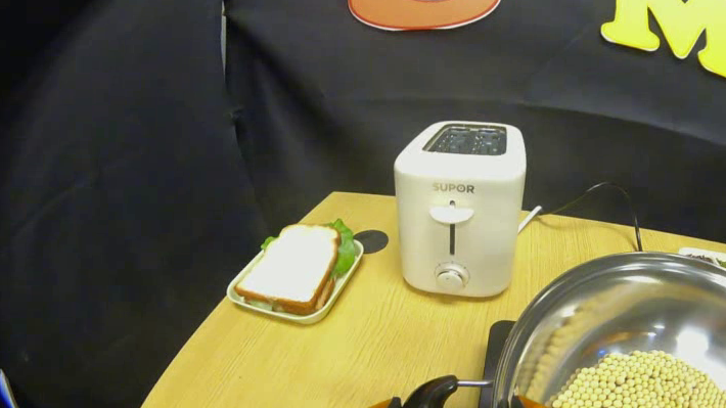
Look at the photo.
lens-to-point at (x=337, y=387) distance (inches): 9
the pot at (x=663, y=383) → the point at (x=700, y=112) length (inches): 22
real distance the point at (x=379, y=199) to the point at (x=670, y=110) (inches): 22
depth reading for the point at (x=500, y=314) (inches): 11
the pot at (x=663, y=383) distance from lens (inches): 5
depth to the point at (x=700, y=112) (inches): 13
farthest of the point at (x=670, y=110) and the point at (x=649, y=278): point at (x=670, y=110)
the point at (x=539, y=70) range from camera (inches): 18
